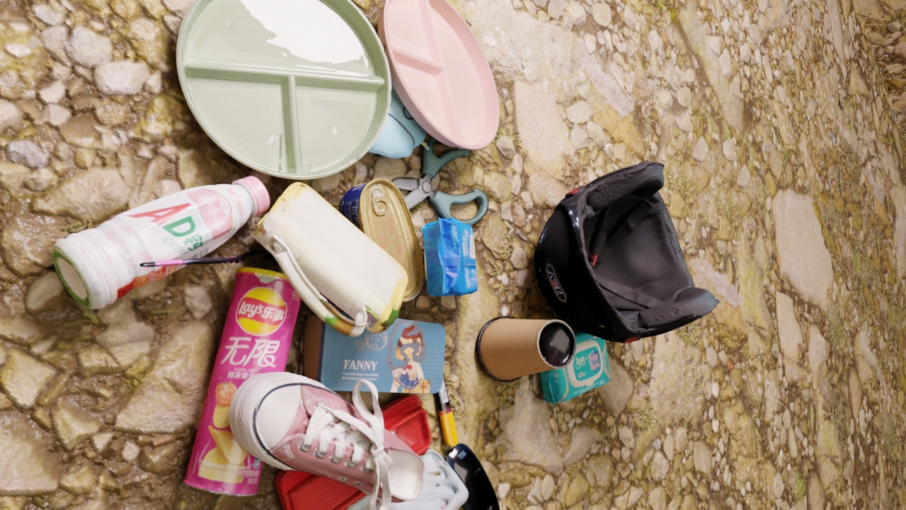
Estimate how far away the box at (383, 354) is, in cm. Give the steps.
Opposite edges: (303, 352), (445, 356)
Actual size across the line of sight: about 16.2 cm
Apparent size = sqrt((445 - 303)^2 + (356 - 352)^2) = 142 px
Focal length: about 650 px
Depth = focal length * actual size / apparent size = 650 * 16.2 / 142 = 74.2 cm
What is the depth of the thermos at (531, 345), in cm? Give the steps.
Opposite edges: (475, 349), (575, 349)
Actual size across the line of sight: about 13.4 cm
Apparent size = 575 - 475 = 100 px
Depth = focal length * actual size / apparent size = 650 * 13.4 / 100 = 87.1 cm
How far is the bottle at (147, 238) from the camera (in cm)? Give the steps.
Opposite edges: (63, 283), (263, 183)
Actual size across the line of sight: about 21.1 cm
Apparent size = sqrt((263 - 63)^2 + (283 - 183)^2) = 224 px
Depth = focal length * actual size / apparent size = 650 * 21.1 / 224 = 61.2 cm
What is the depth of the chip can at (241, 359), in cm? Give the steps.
Opposite edges: (274, 271), (218, 493)
Actual size across the line of sight: about 22.7 cm
Apparent size = sqrt((274 - 218)^2 + (493 - 271)^2) = 229 px
Depth = focal length * actual size / apparent size = 650 * 22.7 / 229 = 64.4 cm
